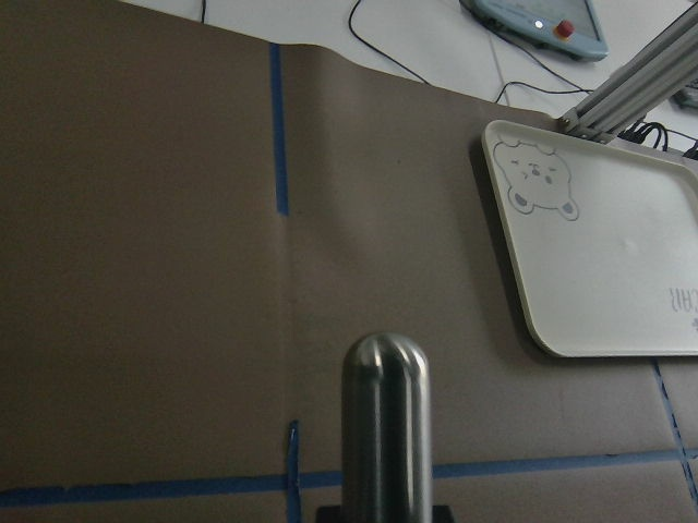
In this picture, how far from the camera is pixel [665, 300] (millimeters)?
Somewhere near 580 mm.
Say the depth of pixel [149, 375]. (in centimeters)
It's 32.3 cm away.
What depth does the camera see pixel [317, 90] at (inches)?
It's 19.0 in away.
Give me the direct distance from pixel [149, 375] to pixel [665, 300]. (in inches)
I get 21.8 in.
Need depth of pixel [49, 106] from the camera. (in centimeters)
It's about 36.6 cm away.
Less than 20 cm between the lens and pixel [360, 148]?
Nope
